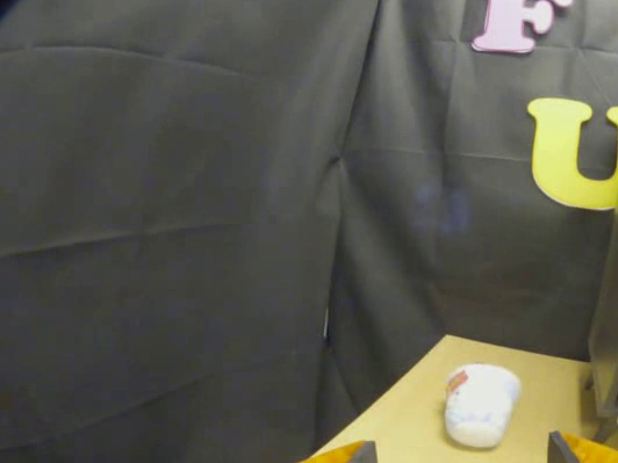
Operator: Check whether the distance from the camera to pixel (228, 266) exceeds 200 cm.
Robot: No.
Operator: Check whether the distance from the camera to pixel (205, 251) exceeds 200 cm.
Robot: No.
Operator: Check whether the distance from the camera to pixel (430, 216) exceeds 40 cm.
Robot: Yes.
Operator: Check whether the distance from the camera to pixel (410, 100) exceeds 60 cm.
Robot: Yes.
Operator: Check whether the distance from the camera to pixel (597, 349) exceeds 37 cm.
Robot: Yes.
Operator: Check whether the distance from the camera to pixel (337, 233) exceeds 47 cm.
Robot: Yes.
